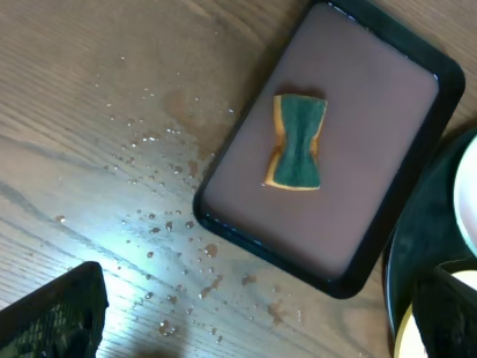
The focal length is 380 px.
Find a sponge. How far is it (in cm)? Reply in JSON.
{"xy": [299, 110], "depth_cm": 36.7}
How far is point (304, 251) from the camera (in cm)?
39.2
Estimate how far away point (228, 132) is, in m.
0.383
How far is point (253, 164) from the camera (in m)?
0.384
